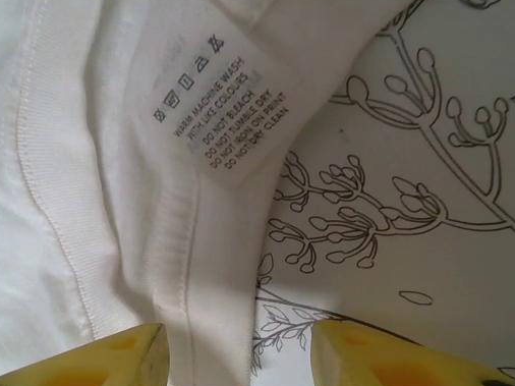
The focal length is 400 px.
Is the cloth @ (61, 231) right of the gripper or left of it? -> left
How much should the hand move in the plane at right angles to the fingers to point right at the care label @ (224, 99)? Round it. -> 0 centimeters left, 5 centimeters up
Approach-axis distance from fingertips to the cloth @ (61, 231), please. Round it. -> approx. 4 centimeters
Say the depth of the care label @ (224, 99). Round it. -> approx. 8 centimeters
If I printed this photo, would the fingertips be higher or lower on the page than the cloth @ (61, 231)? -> lower
